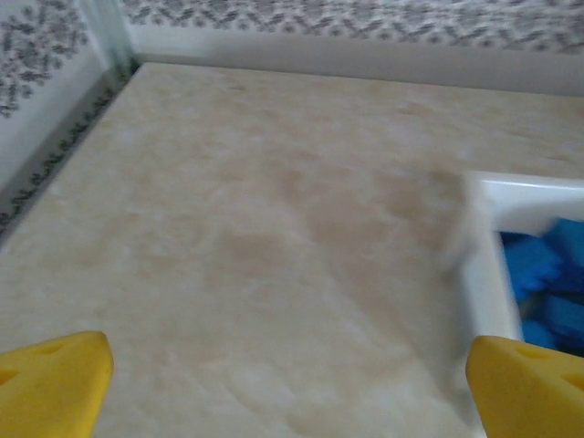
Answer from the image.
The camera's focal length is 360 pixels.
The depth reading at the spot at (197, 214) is 33.3 centimetres.
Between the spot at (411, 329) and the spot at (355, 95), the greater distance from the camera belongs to the spot at (355, 95).
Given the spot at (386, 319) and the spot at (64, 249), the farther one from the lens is the spot at (64, 249).
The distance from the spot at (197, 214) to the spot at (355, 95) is 24.4 centimetres.
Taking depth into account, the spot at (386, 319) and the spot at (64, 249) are 27.9 centimetres apart.
